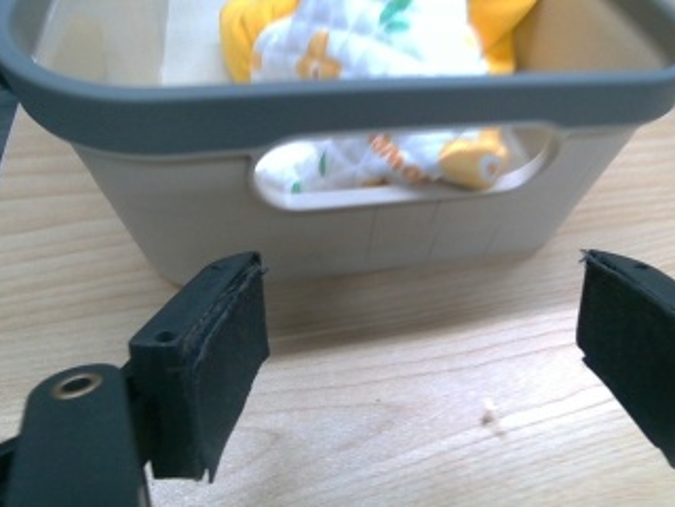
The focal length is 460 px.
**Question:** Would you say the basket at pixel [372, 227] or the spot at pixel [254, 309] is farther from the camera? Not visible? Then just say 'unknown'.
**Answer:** basket at pixel [372, 227]

